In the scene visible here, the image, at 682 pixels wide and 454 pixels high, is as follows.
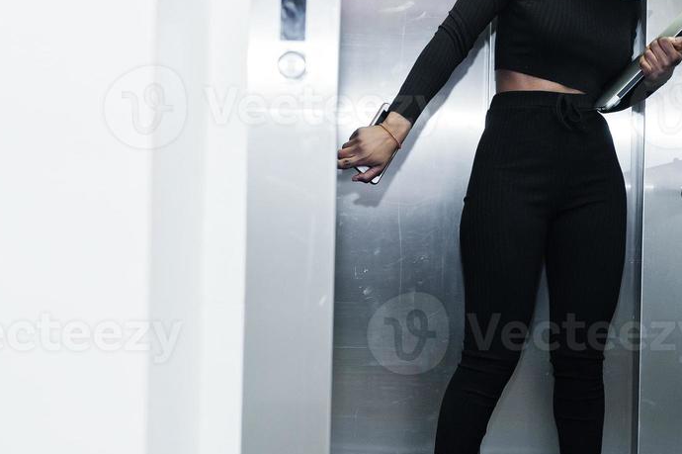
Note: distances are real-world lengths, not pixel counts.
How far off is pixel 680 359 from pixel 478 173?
762 millimetres

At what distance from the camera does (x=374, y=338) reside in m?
2.38

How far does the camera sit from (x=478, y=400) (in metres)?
1.95

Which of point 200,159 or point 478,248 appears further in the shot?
point 478,248

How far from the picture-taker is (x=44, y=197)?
127 centimetres

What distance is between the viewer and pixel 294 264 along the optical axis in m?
1.36

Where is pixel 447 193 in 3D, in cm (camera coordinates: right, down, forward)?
(28, -9, 235)

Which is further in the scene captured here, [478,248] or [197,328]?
[478,248]

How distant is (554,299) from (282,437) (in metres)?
0.87

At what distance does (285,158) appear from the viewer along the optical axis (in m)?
1.35

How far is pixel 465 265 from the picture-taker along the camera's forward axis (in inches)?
79.8

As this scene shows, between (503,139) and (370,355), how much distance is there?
70cm

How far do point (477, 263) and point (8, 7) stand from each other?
1098mm

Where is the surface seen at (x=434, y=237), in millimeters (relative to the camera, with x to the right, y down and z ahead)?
(242, 28, 2354)

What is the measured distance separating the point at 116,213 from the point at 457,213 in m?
1.23

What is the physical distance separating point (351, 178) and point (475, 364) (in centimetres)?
61

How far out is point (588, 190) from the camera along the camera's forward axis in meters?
1.99

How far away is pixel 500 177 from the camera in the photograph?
1.98m

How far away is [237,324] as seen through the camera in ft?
4.53

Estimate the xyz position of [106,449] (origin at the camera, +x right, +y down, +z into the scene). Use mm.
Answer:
(-301, 288, 1293)

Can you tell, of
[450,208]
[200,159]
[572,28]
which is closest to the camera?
[200,159]

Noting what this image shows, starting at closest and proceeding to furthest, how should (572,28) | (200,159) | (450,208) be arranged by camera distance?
(200,159) < (572,28) < (450,208)
